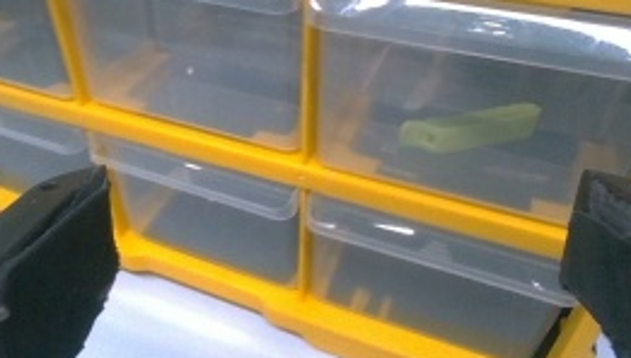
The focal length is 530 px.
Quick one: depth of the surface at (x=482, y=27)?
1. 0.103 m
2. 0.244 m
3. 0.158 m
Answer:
3
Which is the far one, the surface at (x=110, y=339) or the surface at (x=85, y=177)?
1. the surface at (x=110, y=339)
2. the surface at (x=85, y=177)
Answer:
1
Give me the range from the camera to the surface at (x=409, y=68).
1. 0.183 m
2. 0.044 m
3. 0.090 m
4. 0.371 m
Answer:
1
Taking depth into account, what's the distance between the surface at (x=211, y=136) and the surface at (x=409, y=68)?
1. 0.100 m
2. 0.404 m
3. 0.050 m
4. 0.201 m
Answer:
1
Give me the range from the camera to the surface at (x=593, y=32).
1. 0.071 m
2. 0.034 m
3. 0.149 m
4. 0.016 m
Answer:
3
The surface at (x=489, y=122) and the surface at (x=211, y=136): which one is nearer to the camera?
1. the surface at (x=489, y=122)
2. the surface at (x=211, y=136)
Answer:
1
